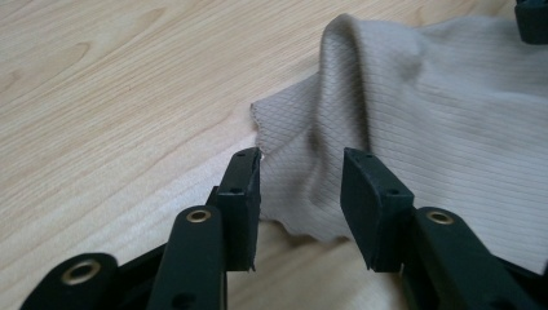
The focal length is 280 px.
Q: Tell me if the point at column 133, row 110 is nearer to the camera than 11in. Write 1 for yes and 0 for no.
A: 1
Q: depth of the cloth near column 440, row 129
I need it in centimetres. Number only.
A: 12.4
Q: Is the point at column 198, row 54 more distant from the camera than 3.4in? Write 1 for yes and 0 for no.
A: 1
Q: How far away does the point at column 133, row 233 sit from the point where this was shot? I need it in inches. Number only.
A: 4.9
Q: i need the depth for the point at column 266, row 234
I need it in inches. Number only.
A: 4.8
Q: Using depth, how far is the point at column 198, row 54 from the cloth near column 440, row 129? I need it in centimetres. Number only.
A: 13.4
